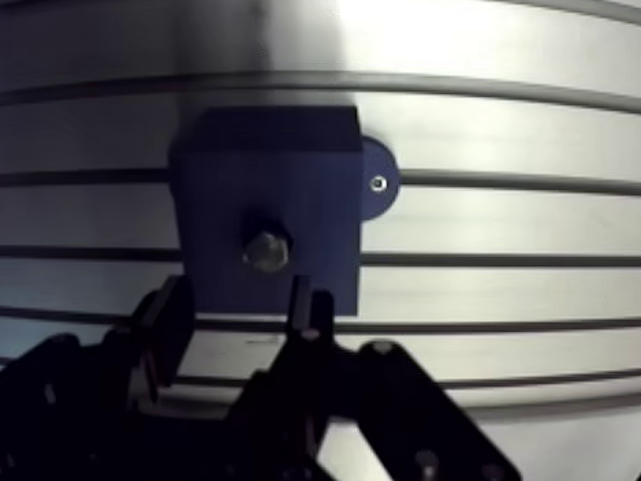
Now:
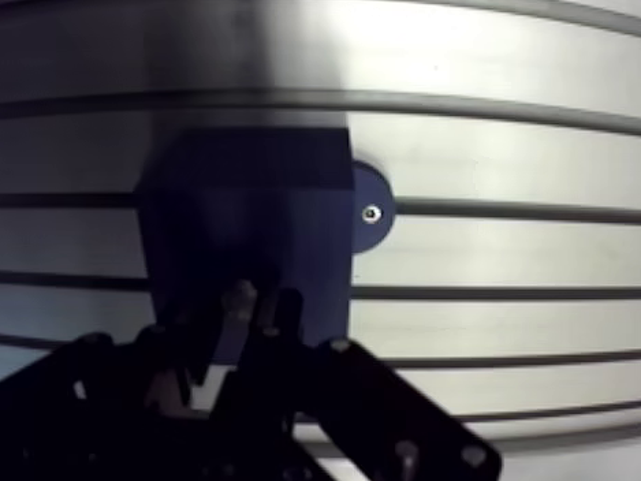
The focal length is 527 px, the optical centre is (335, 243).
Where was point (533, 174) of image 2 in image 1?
[526, 147]
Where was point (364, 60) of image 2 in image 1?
[367, 45]
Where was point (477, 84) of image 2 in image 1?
[472, 65]
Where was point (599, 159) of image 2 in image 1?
[587, 134]
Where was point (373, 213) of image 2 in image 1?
[380, 183]
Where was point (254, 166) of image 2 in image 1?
[273, 137]
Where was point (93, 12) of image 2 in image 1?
[123, 4]
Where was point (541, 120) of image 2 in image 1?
[533, 99]
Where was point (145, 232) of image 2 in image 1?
[176, 196]
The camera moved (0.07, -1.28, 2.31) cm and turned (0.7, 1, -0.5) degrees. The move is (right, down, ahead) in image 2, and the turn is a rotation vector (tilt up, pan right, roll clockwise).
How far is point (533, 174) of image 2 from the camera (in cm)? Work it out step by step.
In image 1: (526, 147)
Lens distortion: too large to triangulate
Depth ≈ 23.9 cm
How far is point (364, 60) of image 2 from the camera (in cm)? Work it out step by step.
In image 1: (367, 45)
Lens distortion: too large to triangulate
Depth ≈ 21.3 cm
